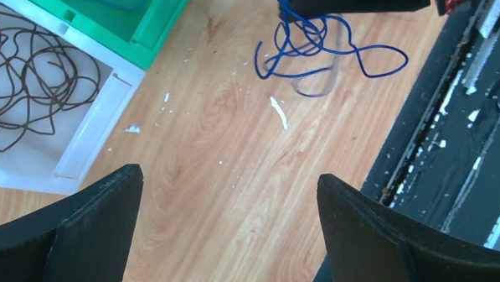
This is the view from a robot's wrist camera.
[INFO] viewer distance to the white bin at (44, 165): 29 centimeters
[INFO] L/R of the white bin w.r.t. gripper: Left
